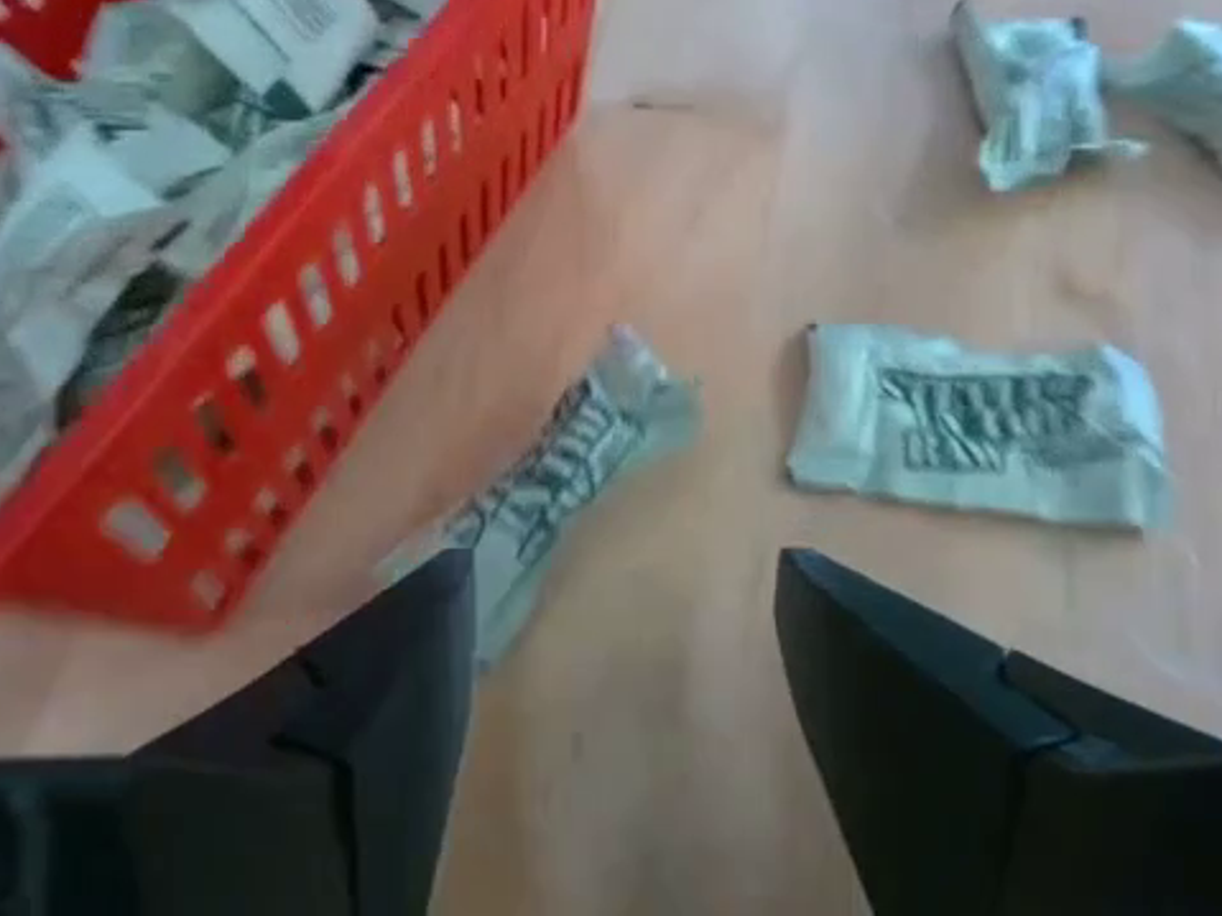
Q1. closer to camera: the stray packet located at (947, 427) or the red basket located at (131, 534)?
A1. The red basket

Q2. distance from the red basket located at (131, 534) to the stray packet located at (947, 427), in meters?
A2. 0.113 meters

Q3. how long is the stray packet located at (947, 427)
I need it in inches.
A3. 2.0 inches

